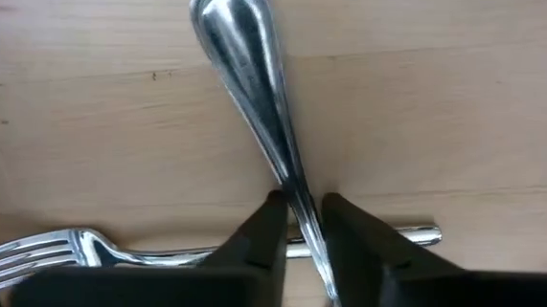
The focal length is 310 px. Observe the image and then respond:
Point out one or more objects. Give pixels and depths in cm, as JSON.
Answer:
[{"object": "handle", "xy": [293, 185], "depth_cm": 9.1}, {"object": "fork", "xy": [55, 251], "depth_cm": 10.6}]

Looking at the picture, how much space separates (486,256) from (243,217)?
79mm

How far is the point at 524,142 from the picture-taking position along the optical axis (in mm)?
84

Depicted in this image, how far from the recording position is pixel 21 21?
7.9cm

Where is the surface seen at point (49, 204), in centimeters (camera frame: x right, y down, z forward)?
(-7.4, 1.7, 10.0)

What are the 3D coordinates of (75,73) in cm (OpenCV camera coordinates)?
(-5.5, -2.2, 8.3)

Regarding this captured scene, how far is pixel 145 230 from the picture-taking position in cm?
10.2

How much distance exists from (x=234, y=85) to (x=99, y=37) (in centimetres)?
3.7

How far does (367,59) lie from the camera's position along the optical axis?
0.078 metres

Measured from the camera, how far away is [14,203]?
0.101m

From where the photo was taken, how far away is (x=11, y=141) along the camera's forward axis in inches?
3.64

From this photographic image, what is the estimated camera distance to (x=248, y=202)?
0.314ft

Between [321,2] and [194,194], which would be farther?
[194,194]

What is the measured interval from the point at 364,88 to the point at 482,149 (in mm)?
38

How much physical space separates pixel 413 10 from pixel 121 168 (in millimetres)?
91

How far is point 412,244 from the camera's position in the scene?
0.223ft
